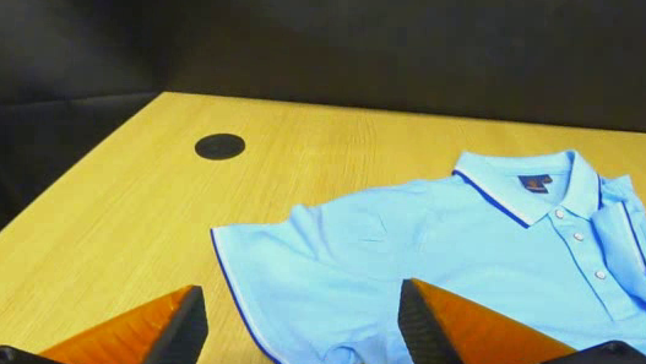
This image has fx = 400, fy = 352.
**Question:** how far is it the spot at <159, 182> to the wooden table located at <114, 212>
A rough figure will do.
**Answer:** 6 cm

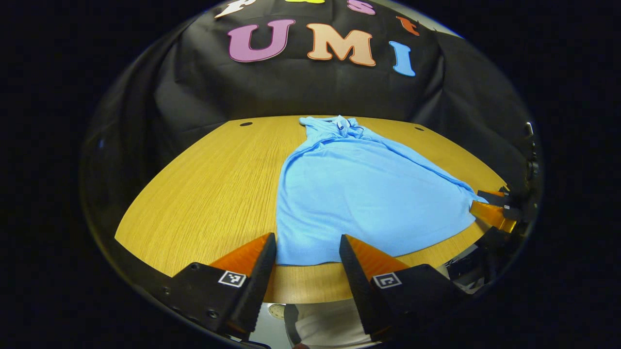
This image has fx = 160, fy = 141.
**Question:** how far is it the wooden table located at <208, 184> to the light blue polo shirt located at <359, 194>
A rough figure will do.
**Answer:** 25 cm

